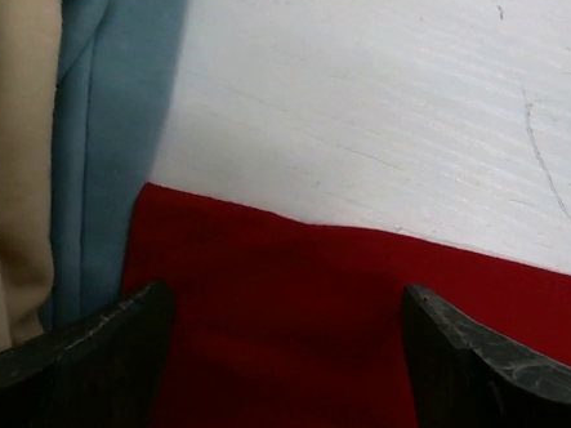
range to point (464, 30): 0.168 m
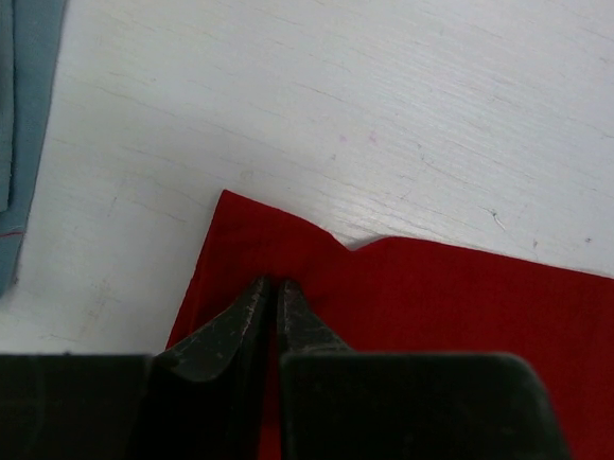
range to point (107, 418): 0.030 m
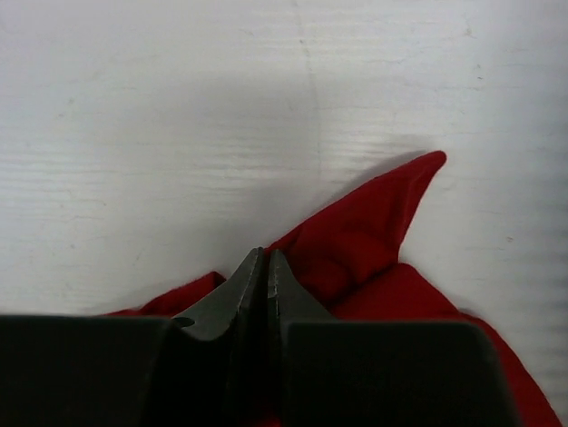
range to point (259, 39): 0.140 m
